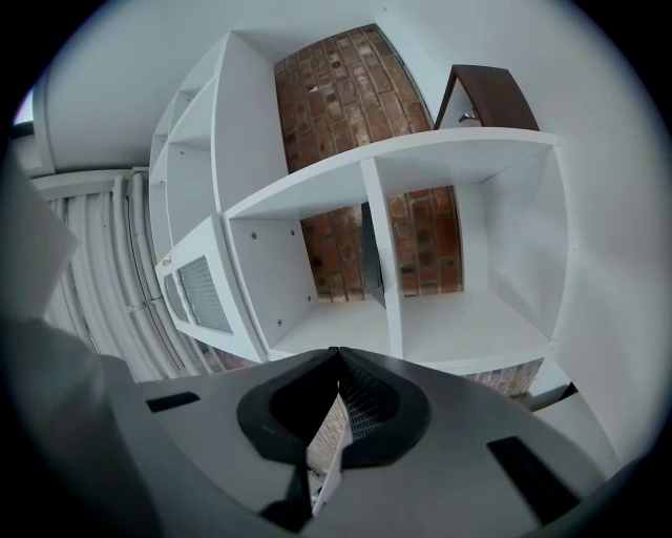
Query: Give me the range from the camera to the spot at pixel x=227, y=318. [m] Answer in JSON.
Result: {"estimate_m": 0.274}
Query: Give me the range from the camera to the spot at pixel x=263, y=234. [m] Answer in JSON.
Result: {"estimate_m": 0.301}
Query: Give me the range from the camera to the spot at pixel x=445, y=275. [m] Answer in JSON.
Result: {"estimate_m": 0.414}
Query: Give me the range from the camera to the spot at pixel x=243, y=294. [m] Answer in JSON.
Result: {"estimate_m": 0.259}
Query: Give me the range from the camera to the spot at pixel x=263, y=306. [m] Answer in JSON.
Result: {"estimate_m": 0.281}
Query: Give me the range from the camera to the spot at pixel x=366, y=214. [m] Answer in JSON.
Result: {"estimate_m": 0.190}
